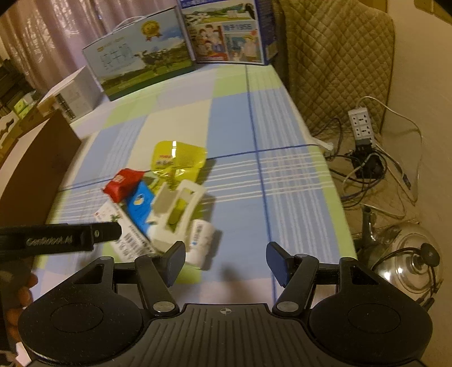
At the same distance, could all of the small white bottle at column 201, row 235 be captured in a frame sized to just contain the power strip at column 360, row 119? yes
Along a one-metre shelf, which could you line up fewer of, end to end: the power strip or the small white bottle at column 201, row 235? the power strip
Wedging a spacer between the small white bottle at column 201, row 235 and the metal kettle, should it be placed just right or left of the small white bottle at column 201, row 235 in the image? right
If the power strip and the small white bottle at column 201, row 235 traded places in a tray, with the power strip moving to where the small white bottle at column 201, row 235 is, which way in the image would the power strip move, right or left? left
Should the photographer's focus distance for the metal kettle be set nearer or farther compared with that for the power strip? nearer
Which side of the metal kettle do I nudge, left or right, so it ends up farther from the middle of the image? left
